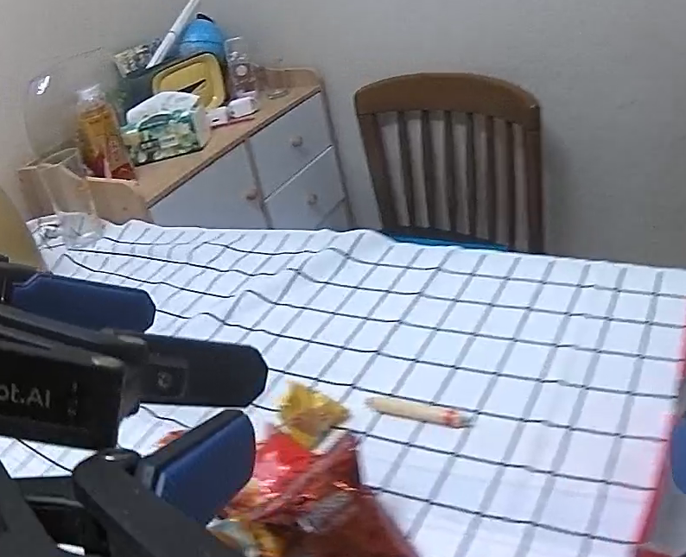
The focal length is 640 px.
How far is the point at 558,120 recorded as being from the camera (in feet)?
4.067

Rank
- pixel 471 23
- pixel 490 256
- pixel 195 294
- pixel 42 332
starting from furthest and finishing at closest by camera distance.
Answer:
pixel 471 23 > pixel 195 294 > pixel 490 256 > pixel 42 332

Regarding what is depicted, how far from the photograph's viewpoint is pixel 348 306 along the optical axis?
67.4cm

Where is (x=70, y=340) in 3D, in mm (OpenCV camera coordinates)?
(-76, 17, 165)

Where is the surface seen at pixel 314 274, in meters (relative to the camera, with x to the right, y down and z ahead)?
(-0.033, -0.005, 0.739)

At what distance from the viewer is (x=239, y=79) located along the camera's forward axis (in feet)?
4.561

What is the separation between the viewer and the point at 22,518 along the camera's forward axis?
0.072 meters

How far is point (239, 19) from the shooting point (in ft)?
4.792

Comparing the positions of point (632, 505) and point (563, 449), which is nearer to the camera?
point (632, 505)

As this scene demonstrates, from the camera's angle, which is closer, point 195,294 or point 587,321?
point 587,321

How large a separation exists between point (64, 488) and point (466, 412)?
44.7 cm

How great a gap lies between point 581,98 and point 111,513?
50.55 inches

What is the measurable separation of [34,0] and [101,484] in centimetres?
132.8

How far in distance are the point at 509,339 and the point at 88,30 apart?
1146mm

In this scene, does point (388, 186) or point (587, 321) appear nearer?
point (587, 321)

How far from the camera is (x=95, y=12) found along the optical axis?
125.4 cm

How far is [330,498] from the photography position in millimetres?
380

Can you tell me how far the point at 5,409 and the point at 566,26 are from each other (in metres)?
1.224

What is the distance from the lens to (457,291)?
654 mm

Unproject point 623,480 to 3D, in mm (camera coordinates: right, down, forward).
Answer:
(192, 144, 405)

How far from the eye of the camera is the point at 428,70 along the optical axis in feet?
4.319

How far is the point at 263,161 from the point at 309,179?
0.573 feet

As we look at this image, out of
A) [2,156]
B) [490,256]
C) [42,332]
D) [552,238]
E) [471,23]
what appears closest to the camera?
[42,332]
